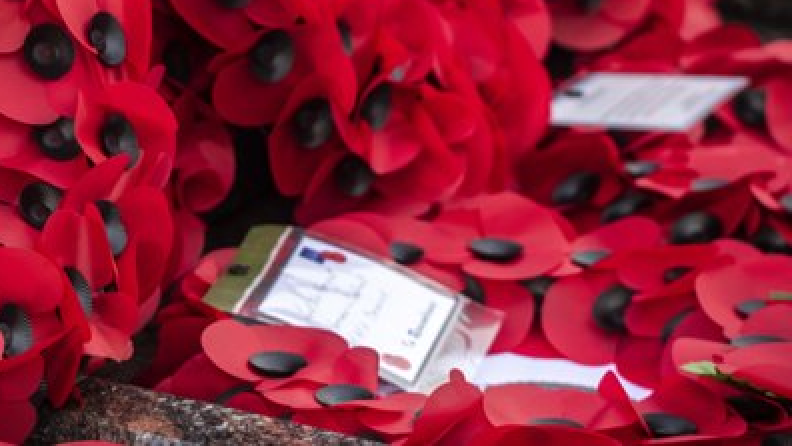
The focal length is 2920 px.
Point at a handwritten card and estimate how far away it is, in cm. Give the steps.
Location: (357, 305)
Edge pixels: (233, 261), (489, 349)
Apparent size = √((489 - 233)² + (349 - 261)²) = 271 px
Physical size ≈ 13.7 cm
Distance = focal length × physical size / apparent size = 2920 × 13.7 / 271 = 147.6 cm
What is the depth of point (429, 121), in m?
1.545
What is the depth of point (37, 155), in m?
1.363
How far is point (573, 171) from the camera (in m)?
1.684
